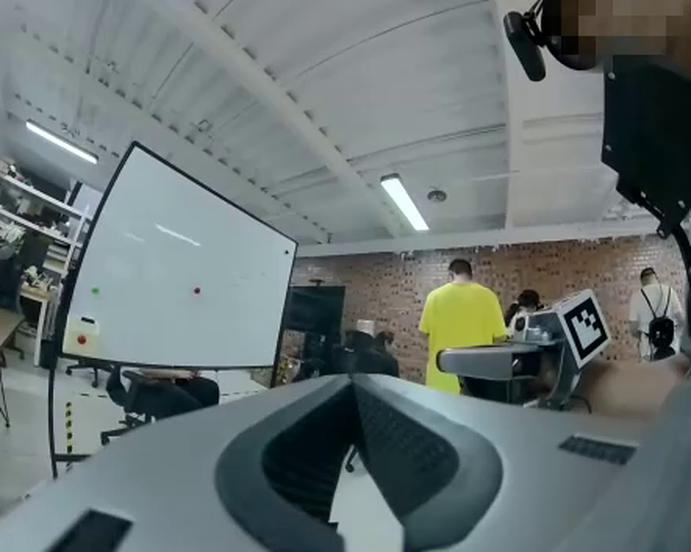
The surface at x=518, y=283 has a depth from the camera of 121.4in.
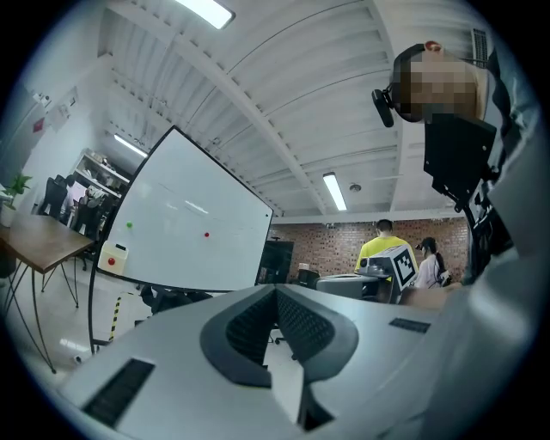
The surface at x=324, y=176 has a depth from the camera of 83.2in.
